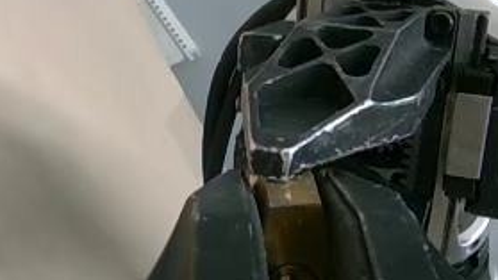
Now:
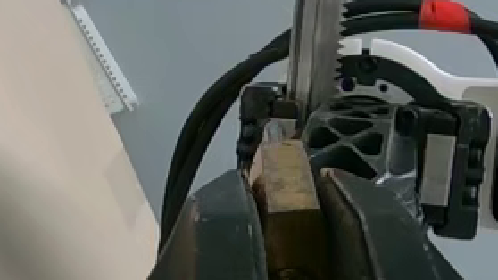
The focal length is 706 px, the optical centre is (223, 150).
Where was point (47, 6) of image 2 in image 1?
out of view
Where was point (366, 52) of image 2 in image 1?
moved
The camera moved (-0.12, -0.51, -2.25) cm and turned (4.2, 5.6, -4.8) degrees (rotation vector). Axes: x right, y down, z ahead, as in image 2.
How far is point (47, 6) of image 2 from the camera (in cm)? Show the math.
Match in image 1: out of view, so can't triangulate
Depth: about 57.4 cm
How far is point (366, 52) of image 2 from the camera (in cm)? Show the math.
Match in image 1: it moved, so can't triangulate
Depth: about 20.7 cm
